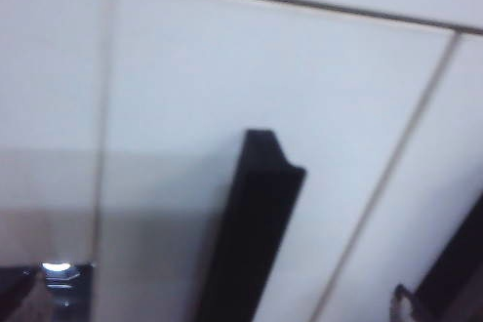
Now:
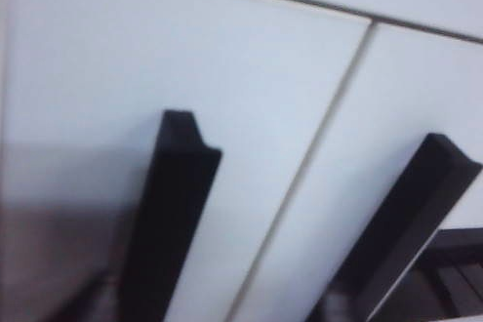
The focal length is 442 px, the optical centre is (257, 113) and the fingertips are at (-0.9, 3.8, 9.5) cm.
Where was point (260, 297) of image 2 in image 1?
[340, 306]
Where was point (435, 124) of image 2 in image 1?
out of view
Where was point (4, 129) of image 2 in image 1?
[104, 140]
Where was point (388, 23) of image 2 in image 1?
[473, 34]
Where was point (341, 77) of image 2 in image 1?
[422, 91]
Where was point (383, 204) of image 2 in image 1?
[468, 219]
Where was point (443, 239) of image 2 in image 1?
out of view
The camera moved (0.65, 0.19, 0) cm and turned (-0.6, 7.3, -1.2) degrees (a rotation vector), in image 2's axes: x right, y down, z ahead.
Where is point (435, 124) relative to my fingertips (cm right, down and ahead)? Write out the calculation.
Match in image 1: out of view, so can't triangulate
Estimated depth ≈ 11.9 cm
Right of the camera = (x - centre x) × depth / focal length = (435 - 257) × 11.9 / 442 = 4.8 cm
Down from the camera = (y - centre y) × depth / focal length = (124 - 113) × 11.9 / 442 = 0.3 cm
Offset = (right, down, depth) - fingertips = (4.8, 0.3, 11.9) - (-0.9, 3.8, 9.5) = (5.7, -3.5, 2.4) cm
Between the fingers? no
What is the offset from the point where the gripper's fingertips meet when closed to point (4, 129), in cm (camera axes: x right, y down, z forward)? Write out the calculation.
Match in image 1: (104, 140)
Lens distortion: small
Corrected for the turn = (104, 140) rotated by (0.6, -7.3, 1.2) degrees = (37, 133)
Shift in x = 37 - 4 = 33 px
Pixels from centre = 37 - 257 = -220 px
Depth = (focal length × move right - pixels from centre × move ahead) / shift = (442 × 0.65 - (-220) × 0) / 33 = (287.3 - 0) / 33 = 287.3 / 33 = 8.7 cm
Right of the camera = (x - centre x) × depth / focal length = (4 - 257) × 8.7 / 442 = -5.0 cm
Down from the camera = (y - centre y) × depth / focal length = (129 - 113) × 8.7 / 442 = 0.3 cm
Offset = (right, down, depth) - fingertips = (-5.0, 0.3, 8.7) - (-0.9, 3.8, 9.5) = (-4.1, -3.5, -0.8) cm
Between the fingers? no
